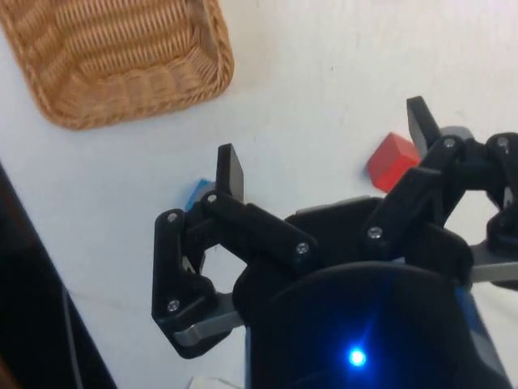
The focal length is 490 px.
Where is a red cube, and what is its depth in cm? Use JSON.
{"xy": [396, 154], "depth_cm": 53.2}
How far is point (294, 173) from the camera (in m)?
0.597
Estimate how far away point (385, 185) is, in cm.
54.6
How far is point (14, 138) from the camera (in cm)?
57.1
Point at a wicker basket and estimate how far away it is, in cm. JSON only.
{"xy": [103, 62], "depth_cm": 49.9}
